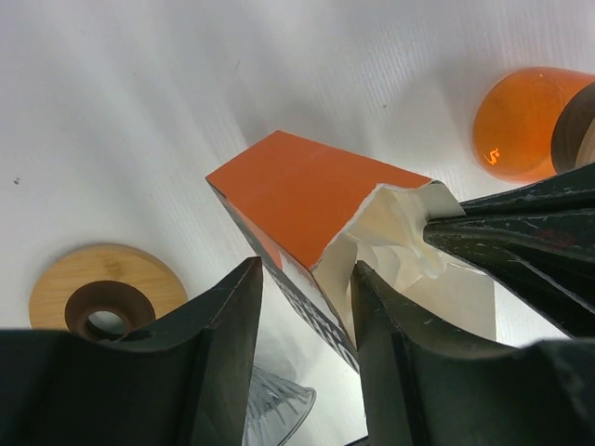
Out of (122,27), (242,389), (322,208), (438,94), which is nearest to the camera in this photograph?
(242,389)

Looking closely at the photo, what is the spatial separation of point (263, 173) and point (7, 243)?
0.740ft

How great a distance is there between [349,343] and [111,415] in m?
0.099

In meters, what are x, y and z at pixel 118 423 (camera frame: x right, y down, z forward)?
(-0.024, 0.026, 0.046)

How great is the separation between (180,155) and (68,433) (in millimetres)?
250

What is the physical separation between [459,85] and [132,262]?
28.7 cm

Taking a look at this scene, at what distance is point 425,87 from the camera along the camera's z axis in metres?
0.275

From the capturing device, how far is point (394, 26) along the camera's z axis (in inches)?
10.14

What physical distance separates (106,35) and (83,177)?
99mm

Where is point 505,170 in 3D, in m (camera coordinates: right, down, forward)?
(0.149, -0.039, 0.265)

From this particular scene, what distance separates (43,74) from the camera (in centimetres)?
23.9

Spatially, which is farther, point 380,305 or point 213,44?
point 213,44

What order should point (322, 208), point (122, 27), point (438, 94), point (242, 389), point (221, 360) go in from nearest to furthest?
point (221, 360) < point (242, 389) < point (322, 208) < point (122, 27) < point (438, 94)

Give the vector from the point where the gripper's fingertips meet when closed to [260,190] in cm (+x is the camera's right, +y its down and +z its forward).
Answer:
(-2.0, -3.5, 2.1)

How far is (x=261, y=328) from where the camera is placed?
1.070 feet

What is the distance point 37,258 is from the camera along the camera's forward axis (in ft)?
0.914

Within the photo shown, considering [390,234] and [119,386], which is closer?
[119,386]

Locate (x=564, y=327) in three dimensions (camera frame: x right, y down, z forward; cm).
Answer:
(9.2, 3.6, 12.6)

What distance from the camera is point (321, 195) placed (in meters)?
0.143

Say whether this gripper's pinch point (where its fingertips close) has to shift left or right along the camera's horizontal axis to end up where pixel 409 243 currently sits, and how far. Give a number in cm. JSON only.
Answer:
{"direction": "right", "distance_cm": 4.3}

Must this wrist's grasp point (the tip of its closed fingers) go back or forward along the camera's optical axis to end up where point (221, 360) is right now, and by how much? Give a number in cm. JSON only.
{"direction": "back", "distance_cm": 6.5}

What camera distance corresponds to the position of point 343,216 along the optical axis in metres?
0.126

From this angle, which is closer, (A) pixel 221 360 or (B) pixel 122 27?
(A) pixel 221 360

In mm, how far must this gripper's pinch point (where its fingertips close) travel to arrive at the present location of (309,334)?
203

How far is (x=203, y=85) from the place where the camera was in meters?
0.254

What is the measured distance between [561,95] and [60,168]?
33.5cm

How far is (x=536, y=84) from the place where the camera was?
0.246 m
